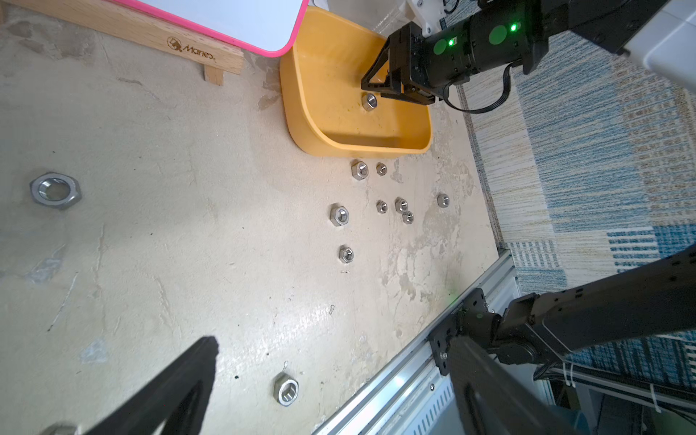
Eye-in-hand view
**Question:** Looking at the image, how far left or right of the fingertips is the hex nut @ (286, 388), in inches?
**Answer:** 2 inches to the left or so.

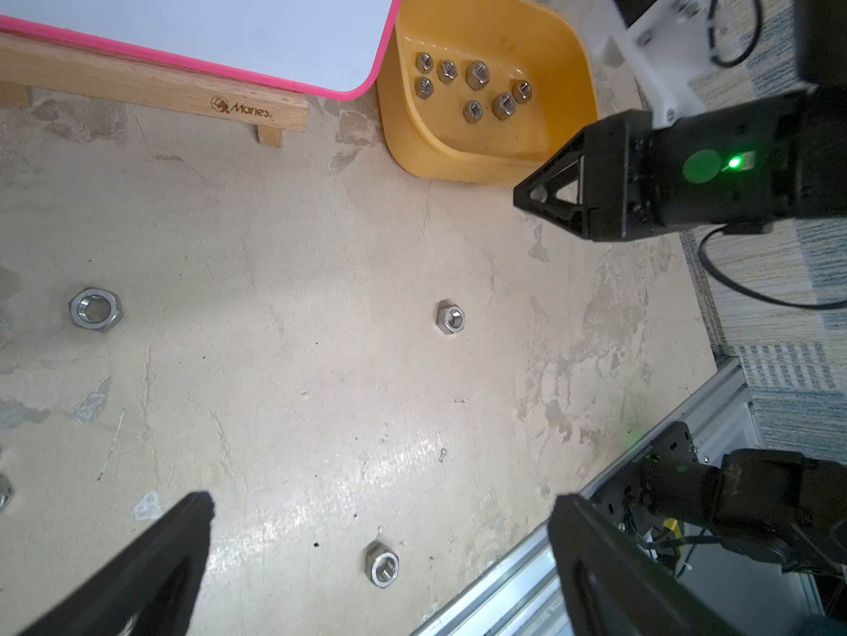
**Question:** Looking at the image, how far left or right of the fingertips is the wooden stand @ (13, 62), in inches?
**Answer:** 7 inches to the left or so.

